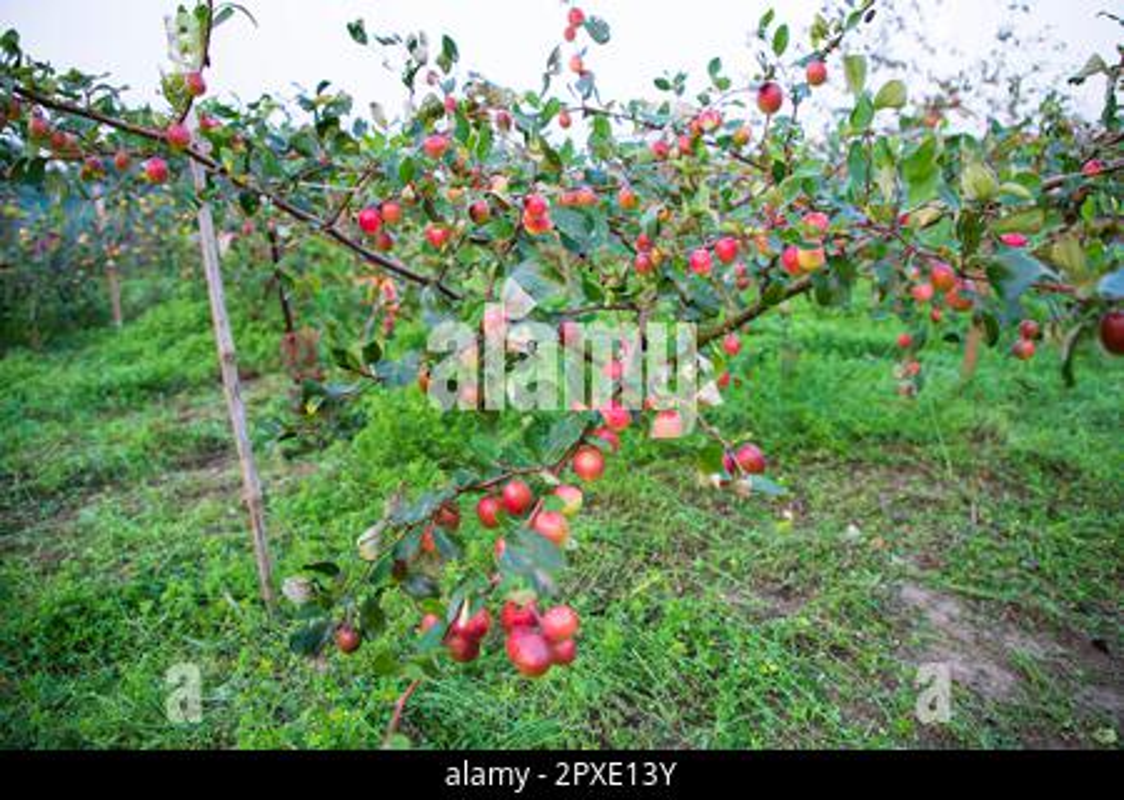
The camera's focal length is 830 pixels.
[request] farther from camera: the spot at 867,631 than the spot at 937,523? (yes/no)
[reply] no
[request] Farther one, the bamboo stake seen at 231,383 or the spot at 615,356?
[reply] bamboo stake seen at 231,383
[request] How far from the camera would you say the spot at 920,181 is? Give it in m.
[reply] 1.15
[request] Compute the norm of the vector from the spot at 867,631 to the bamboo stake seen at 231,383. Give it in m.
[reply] 1.74
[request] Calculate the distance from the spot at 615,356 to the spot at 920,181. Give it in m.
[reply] 0.50
